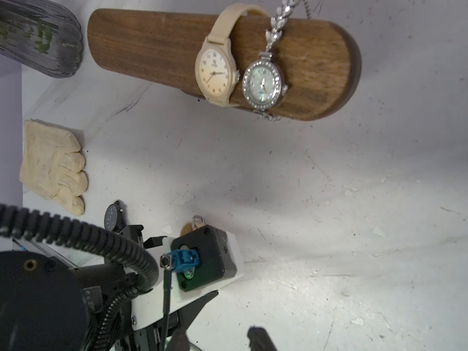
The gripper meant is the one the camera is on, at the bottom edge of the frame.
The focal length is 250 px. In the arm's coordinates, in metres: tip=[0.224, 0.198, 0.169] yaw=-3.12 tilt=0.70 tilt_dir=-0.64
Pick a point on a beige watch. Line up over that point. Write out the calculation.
Beige watch: at (215, 66)
Going straight down, the gripper lands at: (314, 253)
Offset right in the image ≈ -0.044 m
Offset up in the image ≈ 0.129 m
Image right, in the arm's axes = (cos(yaw), sin(yaw)) = (cos(-3.12), sin(-3.12)) = (-1.000, -0.022)
Image up, in the arm's axes = (-sin(yaw), cos(yaw)) = (0.022, -1.000)
Move = offset right · image right + offset up · image up = -0.044 · (-1.000, -0.022) + 0.129 · (0.022, -1.000) = (0.047, -0.128) m
New position = tip + move = (0.224, 0.198) + (0.047, -0.128) = (0.271, 0.070) m
Distance to move = √(0.047² + (-0.128)²) = 0.136 m
Lined up already (within 0.02 m)? 0.136 ≥ 0.02, so no
